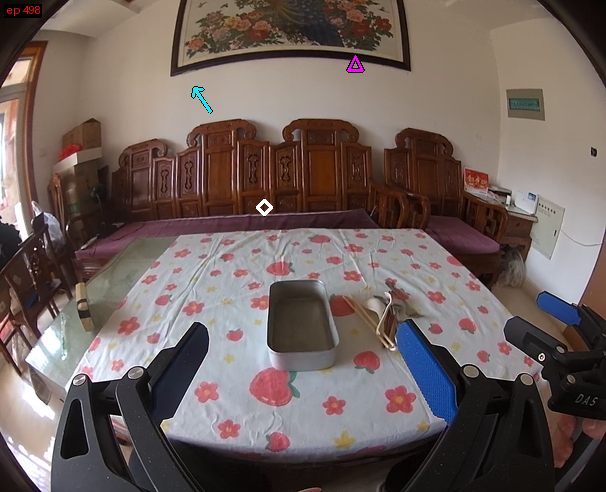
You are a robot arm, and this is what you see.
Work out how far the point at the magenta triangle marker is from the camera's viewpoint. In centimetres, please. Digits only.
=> 119.6
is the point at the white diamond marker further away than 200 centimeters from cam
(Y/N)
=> N.
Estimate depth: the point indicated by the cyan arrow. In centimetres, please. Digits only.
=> 123.8
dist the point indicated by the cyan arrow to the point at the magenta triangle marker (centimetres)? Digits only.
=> 117.8
